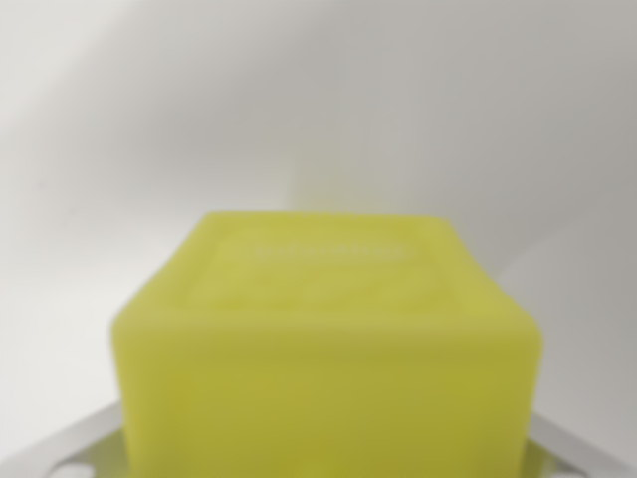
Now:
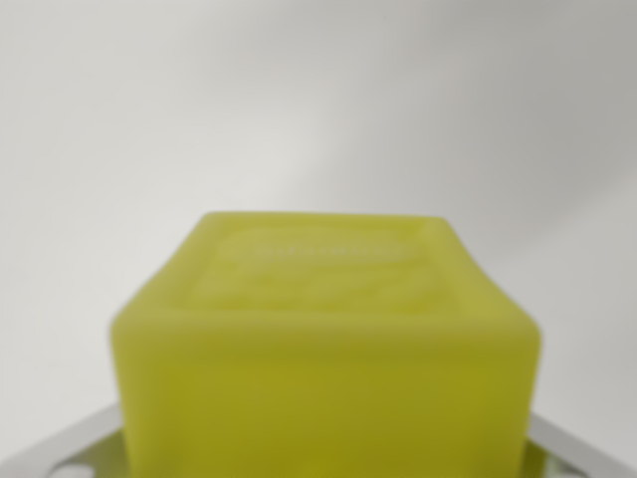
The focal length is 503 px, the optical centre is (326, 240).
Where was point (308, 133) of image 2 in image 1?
[275, 200]
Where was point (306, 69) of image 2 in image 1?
[266, 45]
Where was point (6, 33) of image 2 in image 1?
out of view
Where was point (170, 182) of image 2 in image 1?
out of view
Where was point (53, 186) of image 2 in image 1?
out of view
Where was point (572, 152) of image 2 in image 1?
out of view
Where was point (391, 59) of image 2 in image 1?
[482, 19]
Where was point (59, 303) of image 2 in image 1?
out of view
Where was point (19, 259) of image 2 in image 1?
out of view
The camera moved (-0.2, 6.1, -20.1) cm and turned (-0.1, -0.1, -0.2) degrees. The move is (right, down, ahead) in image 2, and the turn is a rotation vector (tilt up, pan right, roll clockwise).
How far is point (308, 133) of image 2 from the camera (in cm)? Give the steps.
Same point in image 1: (275, 200)
Lens distortion: small
Without the rotation = (275, 200) rotated by (0.1, 0.1, 0.2) degrees = (276, 199)
Shift in y = 199 - 133 = 66 px
Pixels from centre = 199 - 240 = -41 px
Depth = (focal length * move down - pixels from centre * move ahead) / shift = (503 * 6.1 - (-41) * (-20.1)) / 66 = (3068.3 - 824.1) / 66 = 2244.2 / 66 = 34.0 cm
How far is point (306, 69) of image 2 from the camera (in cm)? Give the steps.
Same point in image 1: (266, 45)
Lens distortion: small
Without the rotation = (266, 45) rotated by (0.1, 0.1, 0.2) degrees = (268, 44)
Shift in x = 268 - 306 = -38 px
Pixels from centre = 268 - 326 = -58 px
Depth = (focal length * move right - pixels from centre * move ahead) / shift = (503 * (-0.2) - (-58) * (-20.1)) / (-38) = (-100.6 - 1165.8) / (-38) = -1266.4 / (-38) = 33.3 cm
